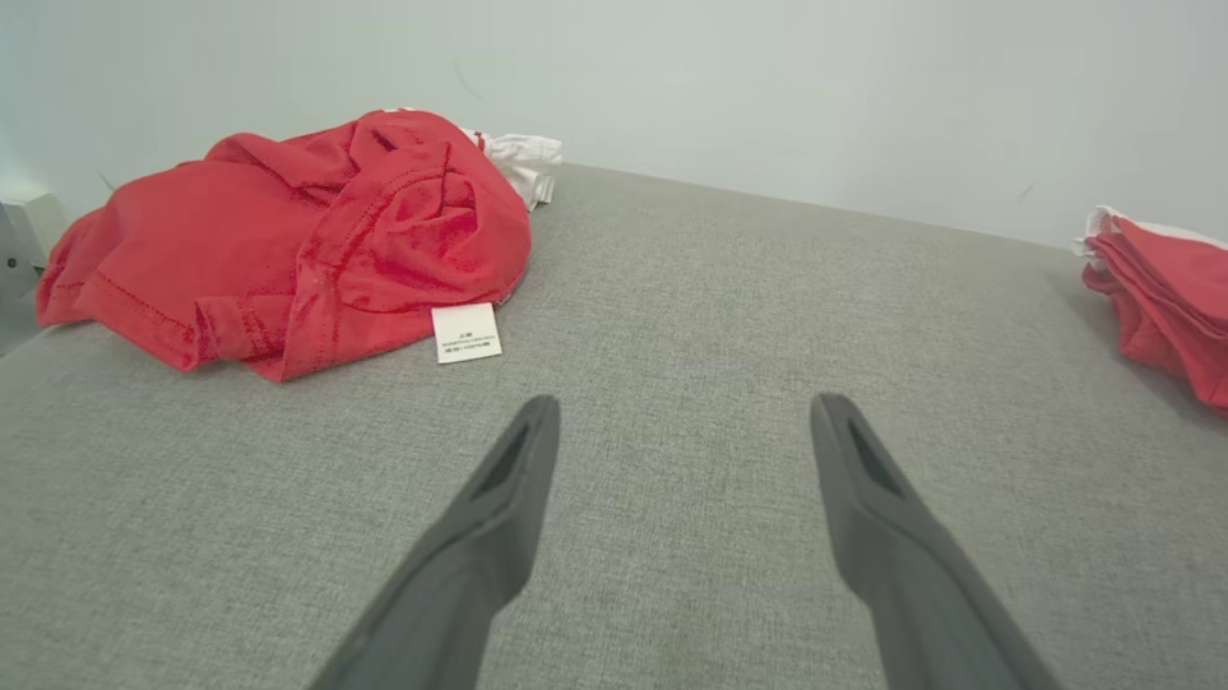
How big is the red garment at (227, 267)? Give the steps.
Physical size ≈ 23.1 cm
Endpoints: (41, 322), (508, 184)
Size in pixels = sqrt((508 - 41)^2 + (322 - 184)^2) = 487 px
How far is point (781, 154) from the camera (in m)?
0.63
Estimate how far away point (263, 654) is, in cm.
17.4
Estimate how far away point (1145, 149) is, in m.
0.59
